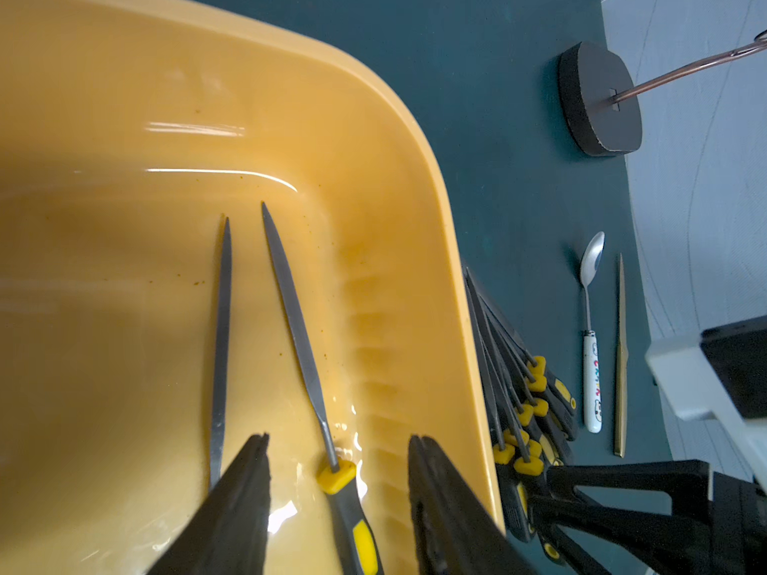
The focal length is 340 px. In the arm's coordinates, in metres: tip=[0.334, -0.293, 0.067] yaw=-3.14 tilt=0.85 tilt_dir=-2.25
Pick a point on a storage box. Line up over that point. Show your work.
Storage box: pixel (386, 147)
Where the gripper would land: (267, 415)
Offset right in the image ≈ 0.019 m
Offset up in the image ≈ 0.094 m
Image right, in the arm's axes = (cos(yaw), sin(yaw)) = (cos(-3.14), sin(-3.14)) = (-1.000, -0.002)
Image up, in the arm's axes = (-sin(yaw), cos(yaw)) = (0.002, -1.000)
Move = offset right × image right + offset up × image up = 0.019 × (-1.000, -0.002) + 0.094 × (0.002, -1.000) = (-0.019, -0.094) m
Target = tip + move = (0.334, -0.293) + (-0.019, -0.094) = (0.315, -0.387) m
Length of the move = √((-0.019)² + (-0.094)²) = 0.096 m
Already lined up (within 0.02 m)? 0.096 ≥ 0.02, so no
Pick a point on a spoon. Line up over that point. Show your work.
Spoon: pixel (593, 387)
Where the gripper would land: (267, 415)
Offset right in the image ≈ 0.317 m
Offset up in the image ≈ -0.021 m (measured parallel to the ground, though from here the point appears above the landing spot)
Image right, in the arm's axes = (cos(yaw), sin(yaw)) = (cos(-3.14), sin(-3.14)) = (-1.000, -0.002)
Image up, in the arm's axes = (-sin(yaw), cos(yaw)) = (0.002, -1.000)
Move = offset right × image right + offset up × image up = 0.317 × (-1.000, -0.002) + (-0.021) × (0.002, -1.000) = (-0.317, 0.020) m
Target = tip + move = (0.334, -0.293) + (-0.317, 0.020) = (0.017, -0.273) m
Length of the move = √((-0.317)² + 0.020²) = 0.318 m
Already lined up (within 0.02 m)? 0.318 ≥ 0.02, so no
